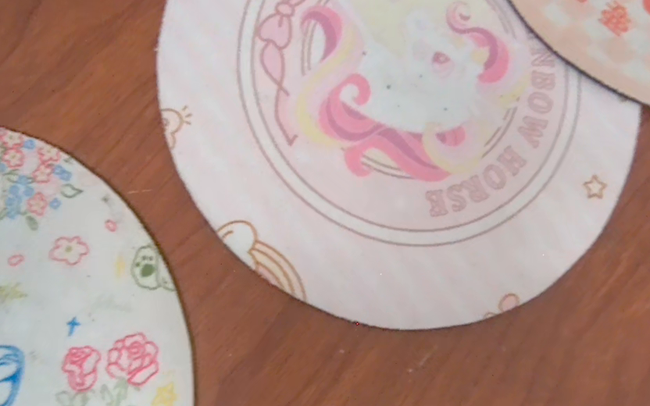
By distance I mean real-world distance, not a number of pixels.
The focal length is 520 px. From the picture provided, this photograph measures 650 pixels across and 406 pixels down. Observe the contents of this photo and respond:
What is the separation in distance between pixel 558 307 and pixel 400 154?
7.5 cm

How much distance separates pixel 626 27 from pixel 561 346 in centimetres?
11.6

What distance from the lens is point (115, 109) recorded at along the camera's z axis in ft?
0.611

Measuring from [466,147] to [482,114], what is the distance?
1.4 centimetres

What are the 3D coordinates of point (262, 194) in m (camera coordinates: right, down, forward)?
(-0.021, -0.002, 0.180)

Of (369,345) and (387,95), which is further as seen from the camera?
(387,95)

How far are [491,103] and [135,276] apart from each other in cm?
13.6

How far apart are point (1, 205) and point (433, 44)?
15.7cm

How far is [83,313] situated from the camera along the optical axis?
16.7cm

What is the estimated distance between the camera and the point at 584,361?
175mm

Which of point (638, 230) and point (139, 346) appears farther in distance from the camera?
point (638, 230)

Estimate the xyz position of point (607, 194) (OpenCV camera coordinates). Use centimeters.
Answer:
(10.2, -0.2, 18.8)

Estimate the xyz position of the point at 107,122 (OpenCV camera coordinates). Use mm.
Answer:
(-74, -25, 185)

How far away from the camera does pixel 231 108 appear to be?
187 millimetres

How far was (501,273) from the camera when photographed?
178mm

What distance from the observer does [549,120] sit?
194 mm

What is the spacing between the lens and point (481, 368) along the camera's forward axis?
6.75 inches

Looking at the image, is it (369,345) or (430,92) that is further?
(430,92)

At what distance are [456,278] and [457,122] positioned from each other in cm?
5.3

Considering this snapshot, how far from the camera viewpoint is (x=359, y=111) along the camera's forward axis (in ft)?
0.623

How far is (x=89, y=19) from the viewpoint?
19.3cm
